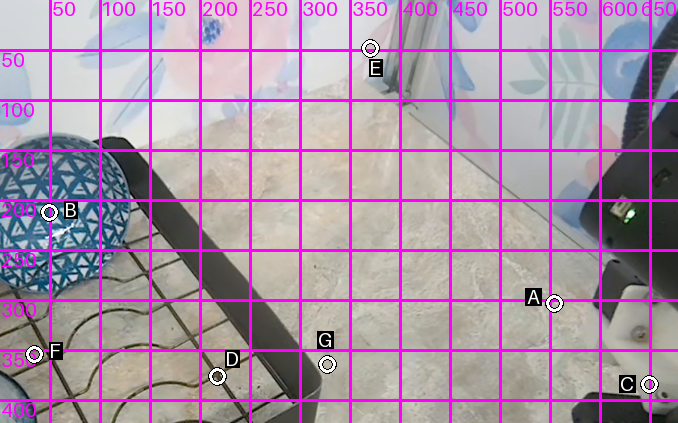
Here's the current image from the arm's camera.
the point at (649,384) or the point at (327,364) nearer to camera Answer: The point at (649,384)
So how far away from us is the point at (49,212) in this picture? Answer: 40.7 cm
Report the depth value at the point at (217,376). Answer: 38.3 cm
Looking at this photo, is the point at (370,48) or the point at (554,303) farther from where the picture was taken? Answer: The point at (370,48)
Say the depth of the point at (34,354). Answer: 37.5 cm
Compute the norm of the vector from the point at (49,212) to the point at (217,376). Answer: 16.6 cm
